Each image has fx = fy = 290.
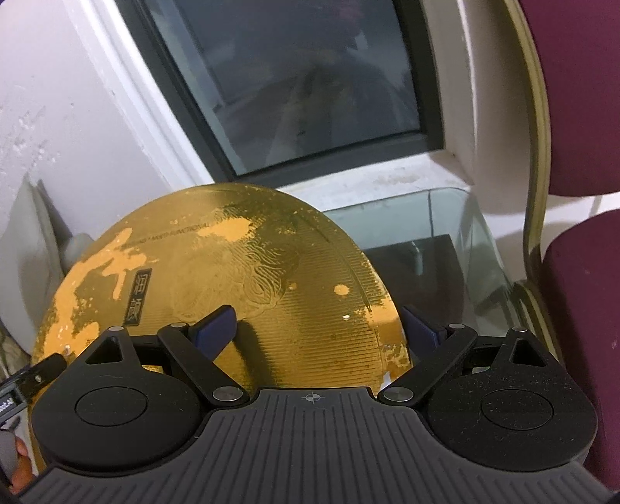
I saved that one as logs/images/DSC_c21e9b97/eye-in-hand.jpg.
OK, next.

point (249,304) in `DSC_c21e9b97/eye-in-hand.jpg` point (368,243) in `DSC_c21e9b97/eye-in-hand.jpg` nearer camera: point (249,304) in `DSC_c21e9b97/eye-in-hand.jpg`
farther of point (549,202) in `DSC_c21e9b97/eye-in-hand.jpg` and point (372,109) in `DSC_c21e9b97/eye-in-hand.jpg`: point (372,109) in `DSC_c21e9b97/eye-in-hand.jpg`
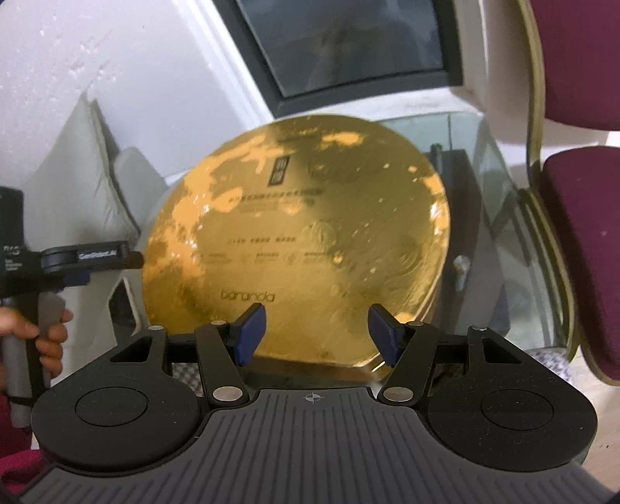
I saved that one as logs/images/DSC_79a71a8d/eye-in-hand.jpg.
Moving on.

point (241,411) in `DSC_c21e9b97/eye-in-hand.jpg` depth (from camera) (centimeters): 5.1
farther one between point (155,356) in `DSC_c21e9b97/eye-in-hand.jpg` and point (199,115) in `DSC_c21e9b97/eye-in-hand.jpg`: point (199,115) in `DSC_c21e9b97/eye-in-hand.jpg`
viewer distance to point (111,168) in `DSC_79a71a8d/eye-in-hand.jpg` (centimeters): 60.7
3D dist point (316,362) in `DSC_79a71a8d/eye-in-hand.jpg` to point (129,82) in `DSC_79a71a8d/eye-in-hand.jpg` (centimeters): 72.8
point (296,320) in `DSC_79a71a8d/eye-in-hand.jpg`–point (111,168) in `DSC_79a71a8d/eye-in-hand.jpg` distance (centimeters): 70.4
